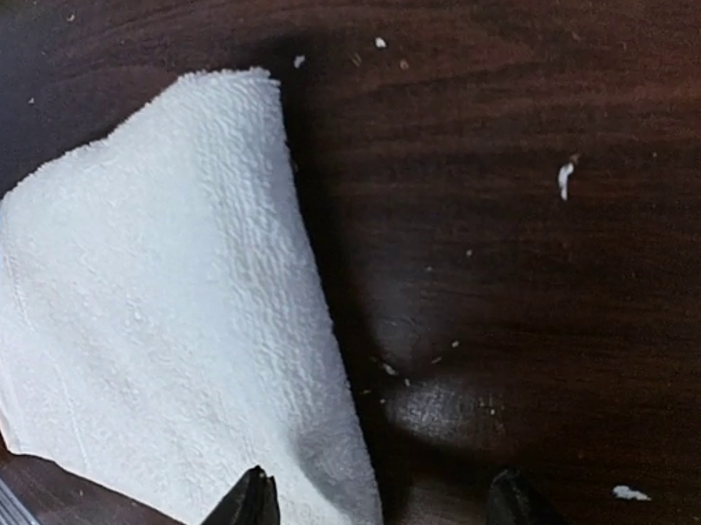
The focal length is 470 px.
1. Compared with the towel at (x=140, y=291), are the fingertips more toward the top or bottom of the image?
bottom
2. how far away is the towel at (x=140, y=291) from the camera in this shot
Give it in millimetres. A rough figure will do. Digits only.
116
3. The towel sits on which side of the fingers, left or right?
left
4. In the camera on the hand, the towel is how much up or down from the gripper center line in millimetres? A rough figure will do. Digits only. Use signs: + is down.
-28
